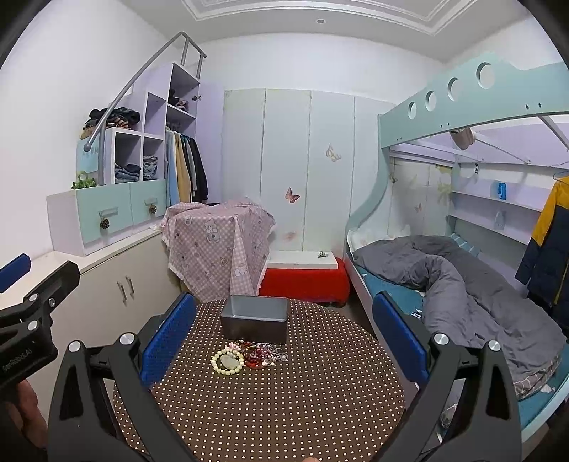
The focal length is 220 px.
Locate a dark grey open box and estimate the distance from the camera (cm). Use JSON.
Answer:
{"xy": [255, 321], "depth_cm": 42.0}

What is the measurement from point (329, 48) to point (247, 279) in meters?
2.11

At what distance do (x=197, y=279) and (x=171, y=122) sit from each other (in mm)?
1306

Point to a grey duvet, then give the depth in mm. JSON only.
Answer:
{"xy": [462, 284], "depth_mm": 769}

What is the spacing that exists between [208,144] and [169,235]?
90.9 cm

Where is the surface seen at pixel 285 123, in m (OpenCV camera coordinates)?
(0.012, -0.917, 1.705)

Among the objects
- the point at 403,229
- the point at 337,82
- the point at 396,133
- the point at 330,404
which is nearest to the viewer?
the point at 330,404

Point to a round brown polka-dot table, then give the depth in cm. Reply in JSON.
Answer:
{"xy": [285, 398], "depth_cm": 29.2}

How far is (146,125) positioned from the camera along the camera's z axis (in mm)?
1170

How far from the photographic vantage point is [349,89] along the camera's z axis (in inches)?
62.89

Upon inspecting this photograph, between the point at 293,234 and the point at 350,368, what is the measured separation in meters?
1.60

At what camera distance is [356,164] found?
175.9 centimetres

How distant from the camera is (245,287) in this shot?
1182mm

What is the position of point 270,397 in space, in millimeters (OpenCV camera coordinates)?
(-23, 281, 294)

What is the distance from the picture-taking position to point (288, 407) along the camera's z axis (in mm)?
273

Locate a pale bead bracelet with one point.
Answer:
(228, 361)

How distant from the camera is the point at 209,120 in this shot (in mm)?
1629

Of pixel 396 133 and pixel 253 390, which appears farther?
pixel 396 133

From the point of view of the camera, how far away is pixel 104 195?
29.77 inches

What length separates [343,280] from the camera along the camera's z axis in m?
1.65

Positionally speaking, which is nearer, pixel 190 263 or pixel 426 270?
pixel 426 270
